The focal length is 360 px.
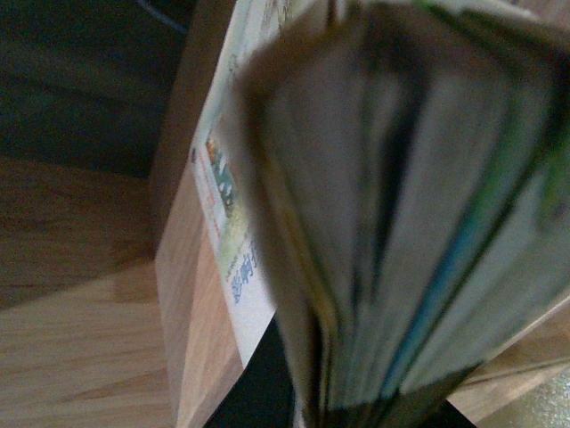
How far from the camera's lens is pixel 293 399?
2.53 inches

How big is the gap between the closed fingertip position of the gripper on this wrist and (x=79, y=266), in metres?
0.295

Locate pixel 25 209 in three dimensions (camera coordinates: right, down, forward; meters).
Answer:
(-0.255, -0.008, 0.344)

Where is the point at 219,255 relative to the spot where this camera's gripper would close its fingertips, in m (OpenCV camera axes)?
(-0.048, 0.000, 0.114)

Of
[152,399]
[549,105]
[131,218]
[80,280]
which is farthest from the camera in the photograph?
[131,218]

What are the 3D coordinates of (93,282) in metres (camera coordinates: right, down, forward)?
(-0.171, 0.057, 0.313)

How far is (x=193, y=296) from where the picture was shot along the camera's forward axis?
24.7 centimetres

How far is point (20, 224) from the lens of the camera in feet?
1.076

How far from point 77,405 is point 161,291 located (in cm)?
11.1

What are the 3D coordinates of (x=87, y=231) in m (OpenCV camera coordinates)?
(-0.200, 0.013, 0.357)

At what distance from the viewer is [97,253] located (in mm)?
340

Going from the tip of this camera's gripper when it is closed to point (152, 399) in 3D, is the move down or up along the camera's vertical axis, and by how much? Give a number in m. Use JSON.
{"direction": "down", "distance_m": 0.110}

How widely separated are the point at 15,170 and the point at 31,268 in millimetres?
148

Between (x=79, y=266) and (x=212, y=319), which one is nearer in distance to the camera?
(x=212, y=319)

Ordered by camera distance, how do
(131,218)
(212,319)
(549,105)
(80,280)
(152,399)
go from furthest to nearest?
(131,218) → (80,280) → (152,399) → (212,319) → (549,105)

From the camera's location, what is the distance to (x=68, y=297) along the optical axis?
0.291m

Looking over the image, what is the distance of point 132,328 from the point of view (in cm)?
29.5

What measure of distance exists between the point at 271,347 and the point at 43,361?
25.1 cm

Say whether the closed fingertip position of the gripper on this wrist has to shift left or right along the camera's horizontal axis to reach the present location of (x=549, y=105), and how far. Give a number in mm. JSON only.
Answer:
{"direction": "right", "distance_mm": 52}

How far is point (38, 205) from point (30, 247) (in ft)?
0.203

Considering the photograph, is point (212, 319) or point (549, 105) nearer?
point (549, 105)

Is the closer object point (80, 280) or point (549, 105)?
point (549, 105)

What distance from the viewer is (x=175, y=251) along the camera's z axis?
0.304 m

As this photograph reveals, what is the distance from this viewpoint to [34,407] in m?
0.223

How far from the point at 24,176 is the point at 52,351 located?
22.3cm

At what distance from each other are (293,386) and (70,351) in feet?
0.844

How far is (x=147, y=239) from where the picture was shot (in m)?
0.386
